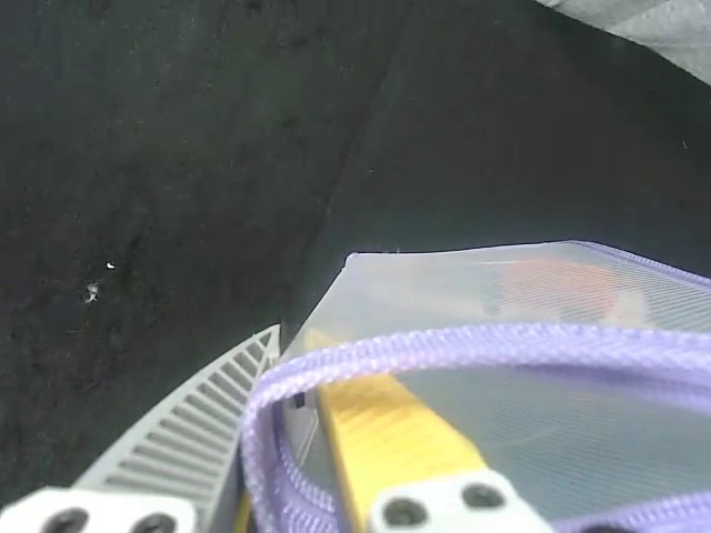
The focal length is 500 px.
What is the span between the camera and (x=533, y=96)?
0.245 meters

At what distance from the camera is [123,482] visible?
0.254 ft

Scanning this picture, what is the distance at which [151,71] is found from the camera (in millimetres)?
233

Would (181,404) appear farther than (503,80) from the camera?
No

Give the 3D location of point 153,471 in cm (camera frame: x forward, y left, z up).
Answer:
(8.0, 3.0, -3.4)

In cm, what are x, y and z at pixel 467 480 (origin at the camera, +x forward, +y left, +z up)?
(7.4, -1.8, -3.2)

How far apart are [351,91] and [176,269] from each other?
4.62 inches

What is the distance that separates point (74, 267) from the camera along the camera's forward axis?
0.234m

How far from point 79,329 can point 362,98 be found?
171 mm

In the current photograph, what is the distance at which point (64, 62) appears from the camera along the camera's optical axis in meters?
0.231

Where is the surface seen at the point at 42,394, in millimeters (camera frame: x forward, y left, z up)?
(235, 139, -63)

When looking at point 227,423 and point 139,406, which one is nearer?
point 227,423

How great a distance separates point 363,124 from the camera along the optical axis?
0.240m

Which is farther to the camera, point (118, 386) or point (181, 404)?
point (118, 386)

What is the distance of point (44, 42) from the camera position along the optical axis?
230mm

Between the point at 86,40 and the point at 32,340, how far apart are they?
14.0 cm

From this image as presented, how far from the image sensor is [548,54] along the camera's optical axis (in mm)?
245

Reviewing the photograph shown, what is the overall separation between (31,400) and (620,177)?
30.0 cm

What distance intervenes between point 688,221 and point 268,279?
21.0 centimetres

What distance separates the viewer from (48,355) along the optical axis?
0.770 feet

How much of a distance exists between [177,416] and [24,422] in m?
0.191
